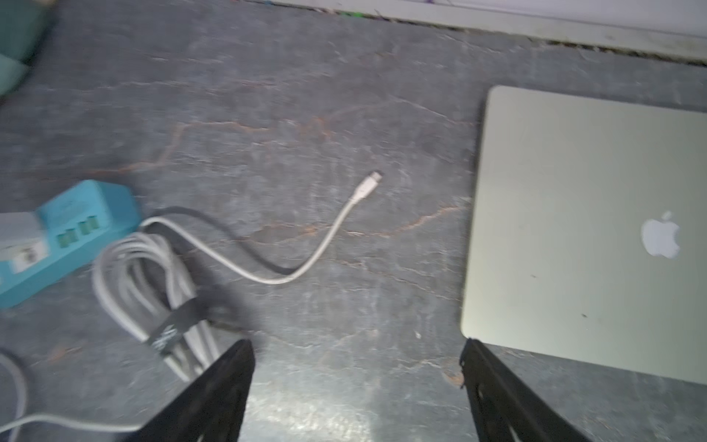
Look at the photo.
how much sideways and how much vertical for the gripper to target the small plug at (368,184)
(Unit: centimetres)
1.3 to the right / 1.1 up
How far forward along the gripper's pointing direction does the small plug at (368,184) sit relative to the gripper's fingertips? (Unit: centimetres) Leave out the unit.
15.5
